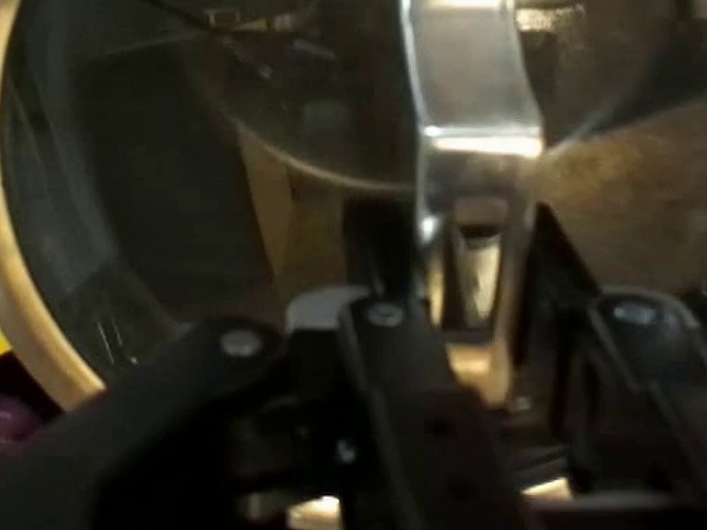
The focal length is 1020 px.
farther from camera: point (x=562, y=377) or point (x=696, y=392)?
point (x=562, y=377)
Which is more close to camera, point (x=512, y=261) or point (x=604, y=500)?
point (x=604, y=500)
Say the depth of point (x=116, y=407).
4.3 inches
